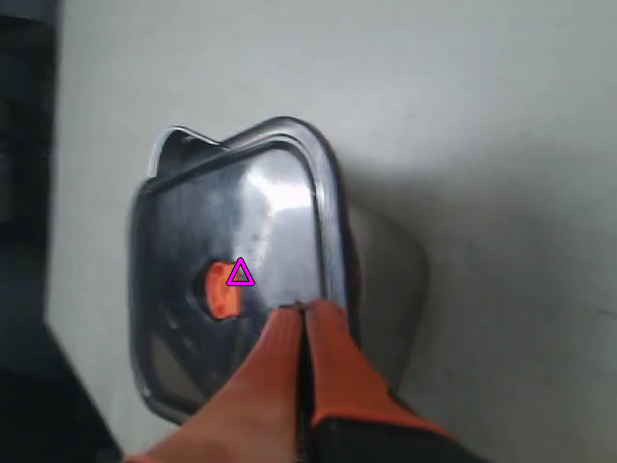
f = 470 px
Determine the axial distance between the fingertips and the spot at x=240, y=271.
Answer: 12 centimeters
